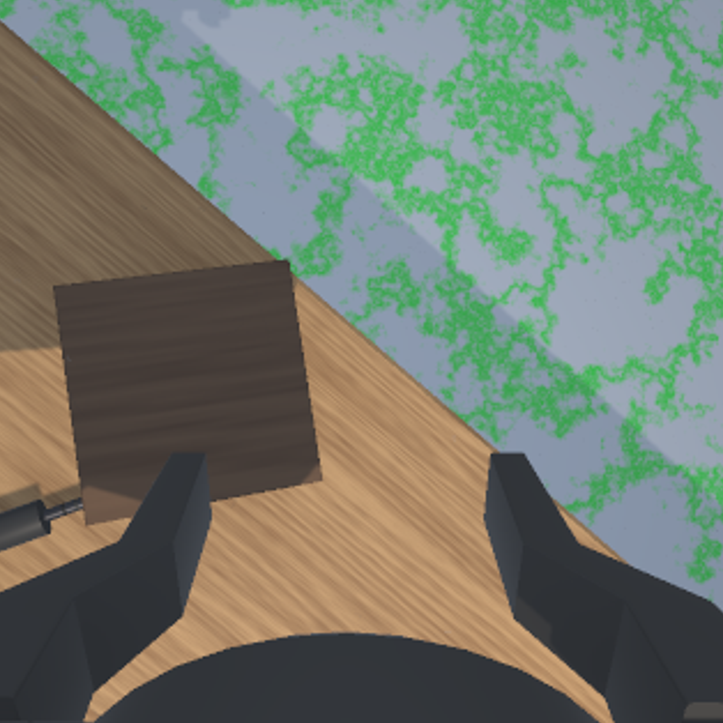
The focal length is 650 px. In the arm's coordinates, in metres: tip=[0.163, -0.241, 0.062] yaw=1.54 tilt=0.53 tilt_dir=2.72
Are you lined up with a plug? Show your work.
Plug: pixel (5, 530)
Spot straight below the gripper: (320, 470)
Gap right in the image ≈ -0.079 m
Gap up in the image ≈ -0.018 m
Image right, in the arm's axes = (cos(yaw), sin(yaw)) = (cos(1.54), sin(1.54)) = (0.031, 1.000)
Image up, in the arm's axes = (-sin(yaw), cos(yaw)) = (-1.000, 0.031)
Move = gap right · image right + gap up · image up = -0.079 · (0.031, 1.000) + (-0.018) · (-1.000, 0.031) = (0.016, -0.080) m
Goal = tip + move = (0.163, -0.241) + (0.016, -0.080) = (0.179, -0.321) m
Distance to move = √(0.016² + (-0.080)²) = 0.082 m
Lined up (within 0.02 m)? 0.082 ≥ 0.02, so no
